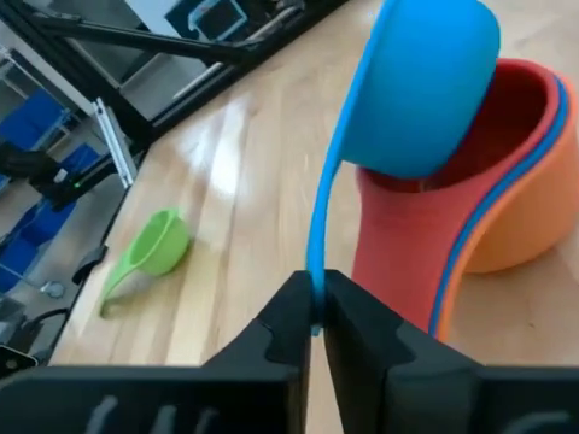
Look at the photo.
camera proximity the point at x=382, y=206 vs the point at x=138, y=117:
the point at x=382, y=206
depth at the point at x=183, y=187:
44.3 centimeters
straight-line distance the point at x=380, y=201 to the point at x=368, y=317:
7.6 centimeters
